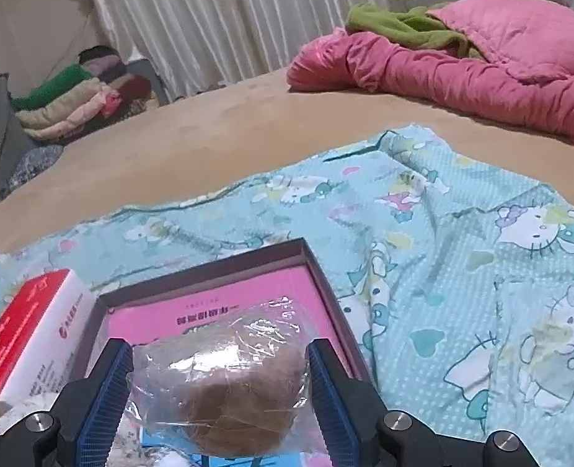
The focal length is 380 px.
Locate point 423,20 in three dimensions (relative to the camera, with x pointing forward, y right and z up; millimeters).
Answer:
(926, 412, 601)

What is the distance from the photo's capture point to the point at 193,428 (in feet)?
0.34

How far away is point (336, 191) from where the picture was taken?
515mm

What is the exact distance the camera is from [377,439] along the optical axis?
7.4 centimetres

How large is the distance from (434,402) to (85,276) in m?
0.47

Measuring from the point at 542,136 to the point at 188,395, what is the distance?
2.099 feet

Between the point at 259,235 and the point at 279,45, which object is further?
the point at 279,45

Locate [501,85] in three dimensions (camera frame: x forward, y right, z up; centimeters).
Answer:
(56.9, 39.2, 25.9)

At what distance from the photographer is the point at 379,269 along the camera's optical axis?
31.8 centimetres

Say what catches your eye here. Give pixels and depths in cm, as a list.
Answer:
- wrapped brown ball (224, 387): 10.4 cm

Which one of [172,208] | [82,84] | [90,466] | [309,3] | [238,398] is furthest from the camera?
[309,3]

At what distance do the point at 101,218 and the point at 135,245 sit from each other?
0.525 feet

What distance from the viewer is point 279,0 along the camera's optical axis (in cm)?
253.6

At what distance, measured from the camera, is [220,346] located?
0.11 metres

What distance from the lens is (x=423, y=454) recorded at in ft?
0.22

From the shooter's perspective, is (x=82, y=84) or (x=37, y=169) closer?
(x=37, y=169)

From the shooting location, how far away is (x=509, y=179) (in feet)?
1.33

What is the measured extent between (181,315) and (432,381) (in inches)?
9.27
